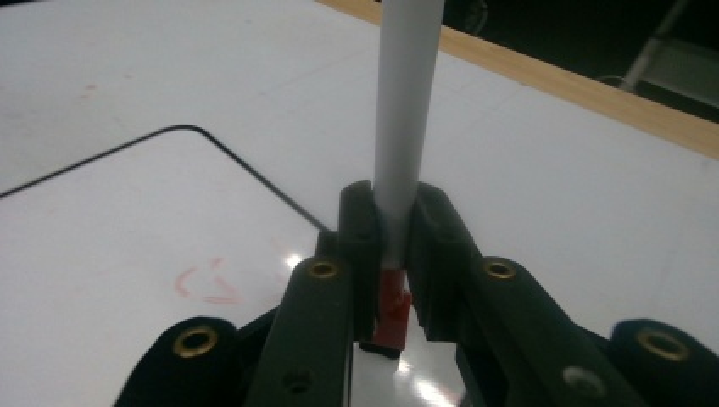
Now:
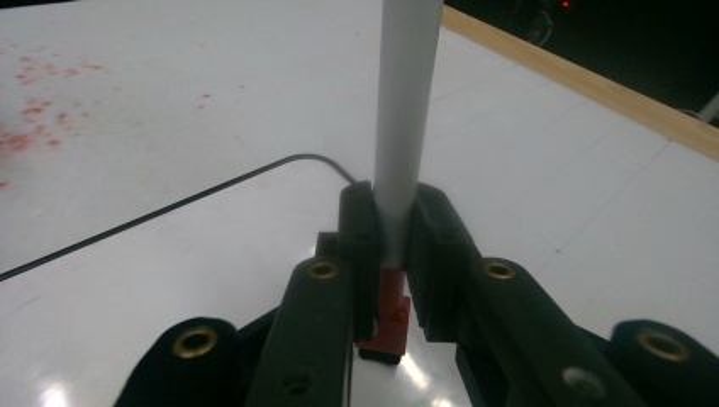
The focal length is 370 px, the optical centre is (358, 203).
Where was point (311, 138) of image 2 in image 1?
[188, 113]
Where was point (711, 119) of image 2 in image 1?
[636, 83]
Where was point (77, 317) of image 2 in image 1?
out of view
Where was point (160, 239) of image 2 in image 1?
[26, 207]
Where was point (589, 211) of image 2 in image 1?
[436, 146]
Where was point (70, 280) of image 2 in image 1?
out of view
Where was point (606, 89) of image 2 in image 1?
[487, 50]
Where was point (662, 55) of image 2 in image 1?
[586, 27]
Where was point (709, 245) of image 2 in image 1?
[536, 162]
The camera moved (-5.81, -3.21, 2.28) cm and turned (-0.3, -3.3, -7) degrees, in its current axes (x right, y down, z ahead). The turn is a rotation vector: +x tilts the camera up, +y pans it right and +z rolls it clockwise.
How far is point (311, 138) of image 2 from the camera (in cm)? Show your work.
In image 1: (188, 113)
Lens distortion: small
Corrected for the turn = (188, 113) rotated by (0.3, 3.3, 7) degrees = (225, 95)
Shift in x = 225 - 311 = -86 px
Pixels from centre = 225 - 358 = -133 px
Depth = (focal length * move right - pixels from centre * move ahead) / shift = (370 * (-5.81) - (-133) * 2.28) / (-86) = (-2149.7 - (-303.24)) / (-86) = -1846.46 / (-86) = 21.5 cm
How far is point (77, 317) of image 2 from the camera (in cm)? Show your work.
In image 1: out of view, so can't triangulate
Depth ≈ 12.7 cm
